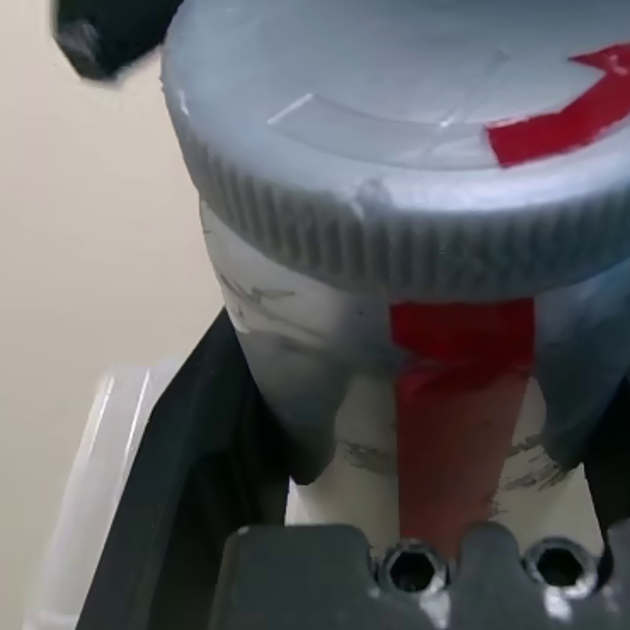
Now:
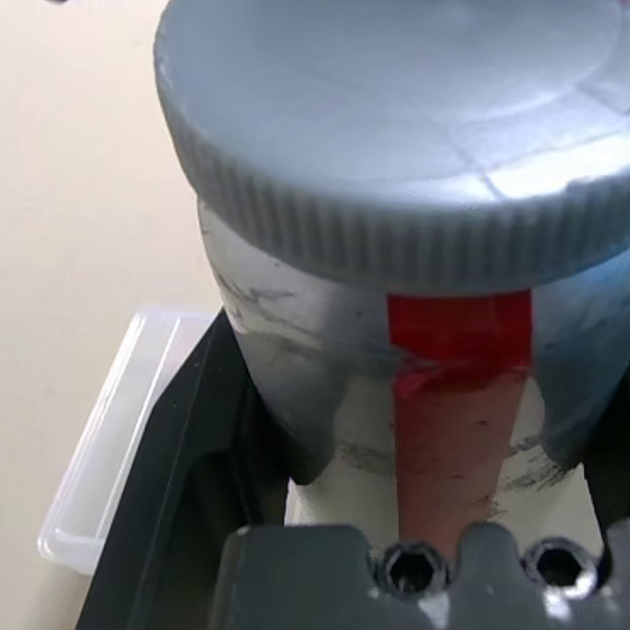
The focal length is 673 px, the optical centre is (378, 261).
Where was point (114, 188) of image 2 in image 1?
[71, 235]
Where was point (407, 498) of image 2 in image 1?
on the gripper
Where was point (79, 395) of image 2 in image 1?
[56, 456]
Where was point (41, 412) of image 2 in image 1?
[19, 479]
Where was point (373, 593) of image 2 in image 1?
on the gripper
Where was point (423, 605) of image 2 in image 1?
on the gripper
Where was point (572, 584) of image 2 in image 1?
on the gripper
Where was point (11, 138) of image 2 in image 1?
out of view
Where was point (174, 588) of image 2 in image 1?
on the gripper
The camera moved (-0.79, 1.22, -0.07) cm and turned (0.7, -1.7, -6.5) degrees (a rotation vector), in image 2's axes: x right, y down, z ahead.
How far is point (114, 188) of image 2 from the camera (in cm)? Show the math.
In image 1: (71, 235)
Lens distortion: small
With the camera's turn undone = (71, 235) rotated by (-0.7, 1.7, 6.5) degrees = (99, 211)
Disparity in y = 211 − 188 = 23 px
Pixels from centre = 211 − 261 = -50 px
Depth = (focal length × move down − pixels from centre × move ahead) ÷ disparity = (673 × 1.22 − (-50) × (-0.07)) ÷ 23 = (821.06 − 3.5) ÷ 23 = 817.56 ÷ 23 = 35.5 cm
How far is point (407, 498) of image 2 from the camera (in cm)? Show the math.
In image 1: it moves with the camera, so can't triangulate
Depth by eye ≈ 9.1 cm
